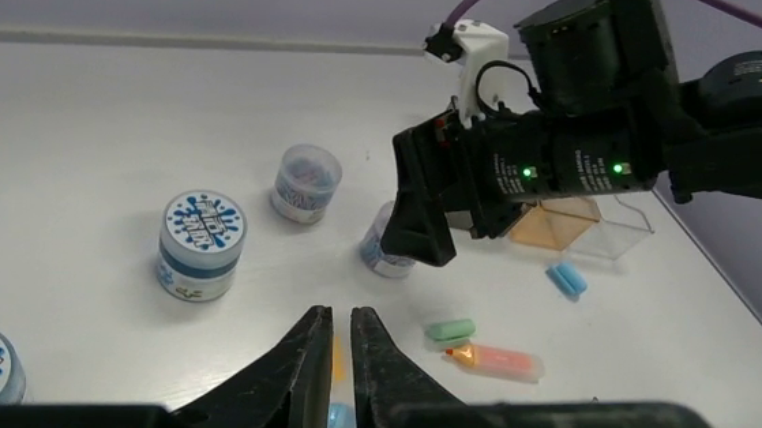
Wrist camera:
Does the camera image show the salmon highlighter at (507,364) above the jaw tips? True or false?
False.

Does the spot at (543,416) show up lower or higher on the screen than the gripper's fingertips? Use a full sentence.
In the picture, the spot at (543,416) appears lower than the gripper's fingertips.

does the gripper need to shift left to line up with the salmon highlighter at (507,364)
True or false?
False

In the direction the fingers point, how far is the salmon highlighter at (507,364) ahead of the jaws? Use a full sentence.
The gripper's remaining advance to be level with the salmon highlighter at (507,364) is 15.4 centimeters.

